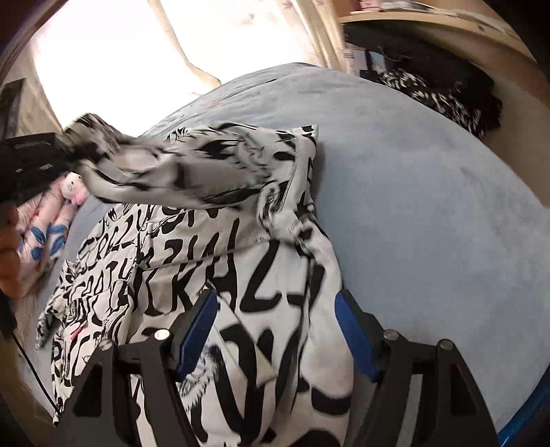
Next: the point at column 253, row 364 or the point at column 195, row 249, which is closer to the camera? point at column 253, row 364
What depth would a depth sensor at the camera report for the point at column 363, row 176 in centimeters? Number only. 25.0
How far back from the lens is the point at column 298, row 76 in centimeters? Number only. 61.5
